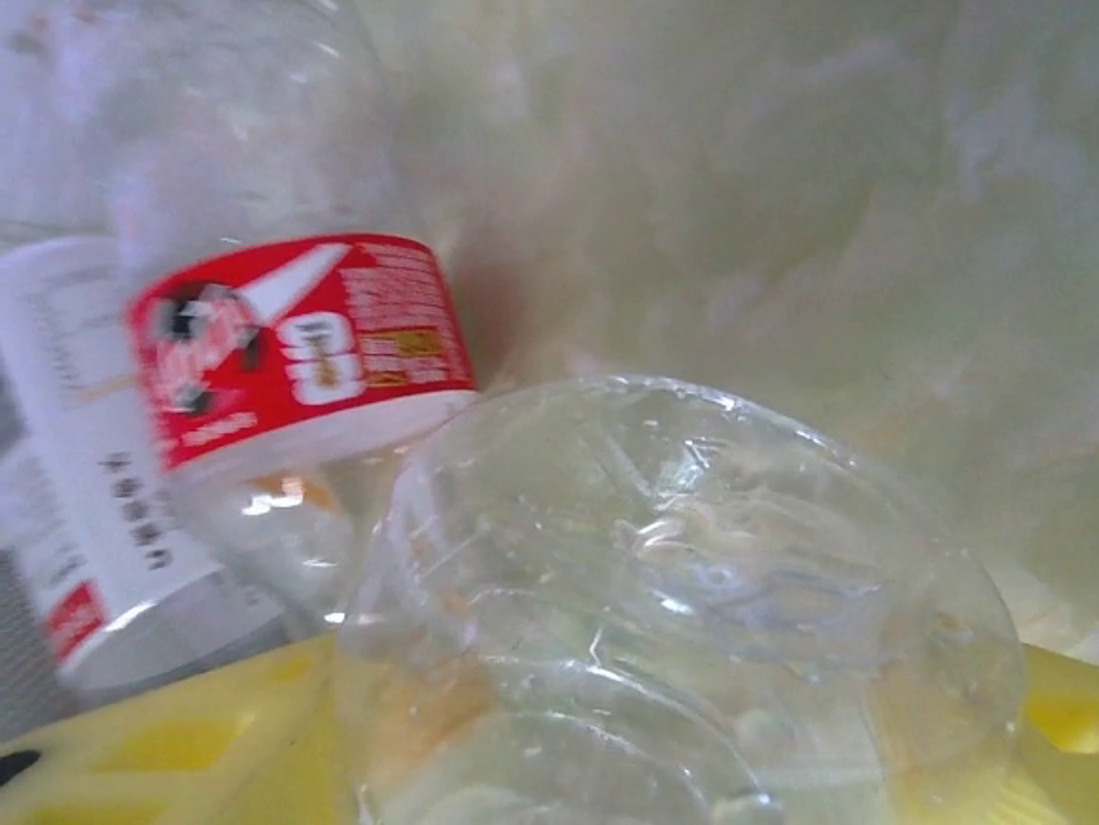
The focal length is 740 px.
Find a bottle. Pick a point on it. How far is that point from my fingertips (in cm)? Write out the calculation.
Where the fingertips would meet: at (624, 660), depth ≈ 9.3 cm
Bottle: at (299, 351), depth ≈ 12.1 cm
Forward = object depth - fingertip depth = 12.1 - 9.3 = 2.8 cm
Right of the fingertips ≈ -5.3 cm
Down from the fingertips ≈ -4.0 cm
Distance = √(forward² + right² + down²) = √(2.8² + (-5.3)² + (-4.0)²) = 7.2 cm
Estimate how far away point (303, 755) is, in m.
0.074
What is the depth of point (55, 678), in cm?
18.5
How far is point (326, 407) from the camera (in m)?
0.121
